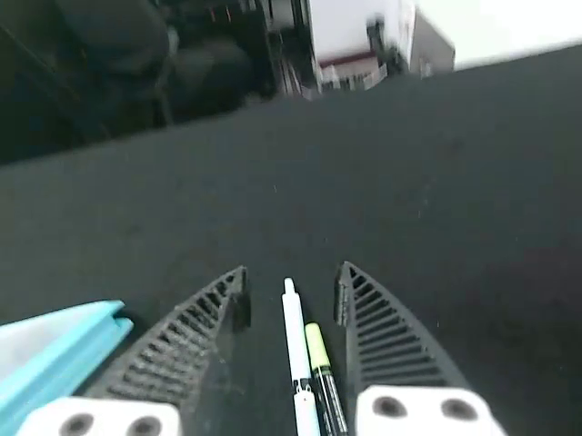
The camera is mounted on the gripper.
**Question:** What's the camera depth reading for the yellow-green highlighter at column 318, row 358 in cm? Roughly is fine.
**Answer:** 23 centimeters

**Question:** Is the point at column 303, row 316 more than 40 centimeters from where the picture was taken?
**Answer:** No

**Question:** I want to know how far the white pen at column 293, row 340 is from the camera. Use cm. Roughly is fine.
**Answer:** 24 centimeters

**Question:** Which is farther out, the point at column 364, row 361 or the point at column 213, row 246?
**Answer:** The point at column 213, row 246

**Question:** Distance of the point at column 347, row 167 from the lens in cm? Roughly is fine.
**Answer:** 32 centimeters

